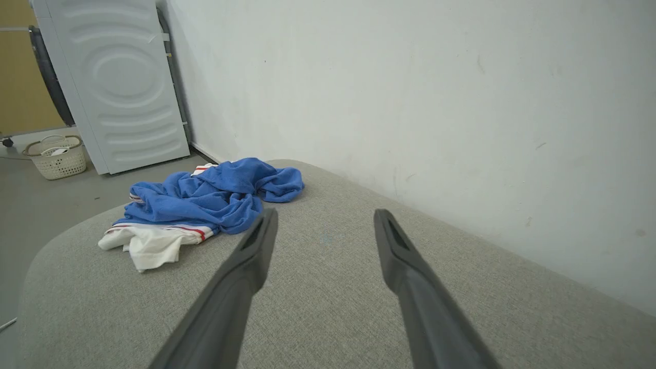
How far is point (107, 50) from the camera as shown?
112.2cm

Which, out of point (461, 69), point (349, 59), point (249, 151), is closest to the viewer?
point (461, 69)

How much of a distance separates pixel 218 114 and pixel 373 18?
915 millimetres

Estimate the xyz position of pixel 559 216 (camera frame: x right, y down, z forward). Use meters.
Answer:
(0.356, 0.051, 0.375)

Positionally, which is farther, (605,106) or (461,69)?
(461,69)

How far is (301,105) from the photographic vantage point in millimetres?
741

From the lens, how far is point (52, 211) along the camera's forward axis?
3.496ft

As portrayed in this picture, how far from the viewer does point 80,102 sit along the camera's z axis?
1.124m

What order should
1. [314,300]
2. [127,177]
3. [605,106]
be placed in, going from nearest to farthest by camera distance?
[314,300] → [605,106] → [127,177]

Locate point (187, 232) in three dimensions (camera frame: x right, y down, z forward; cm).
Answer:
(-16.9, 6.1, 31.0)

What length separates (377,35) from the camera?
1.655ft

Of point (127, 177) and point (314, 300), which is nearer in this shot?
point (314, 300)

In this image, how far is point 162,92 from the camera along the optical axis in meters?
1.337

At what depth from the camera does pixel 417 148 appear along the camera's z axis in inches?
20.40

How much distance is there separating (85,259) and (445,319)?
1.371 feet

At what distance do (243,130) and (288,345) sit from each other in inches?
38.47

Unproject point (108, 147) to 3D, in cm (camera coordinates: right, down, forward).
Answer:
(-110.8, -17.9, 126.4)

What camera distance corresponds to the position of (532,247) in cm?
41.5

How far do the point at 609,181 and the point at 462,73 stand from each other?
0.254 meters

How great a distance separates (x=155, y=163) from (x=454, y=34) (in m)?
1.646

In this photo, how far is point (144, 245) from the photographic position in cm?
28.2

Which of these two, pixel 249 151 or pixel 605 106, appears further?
pixel 249 151

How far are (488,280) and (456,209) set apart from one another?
0.237 m
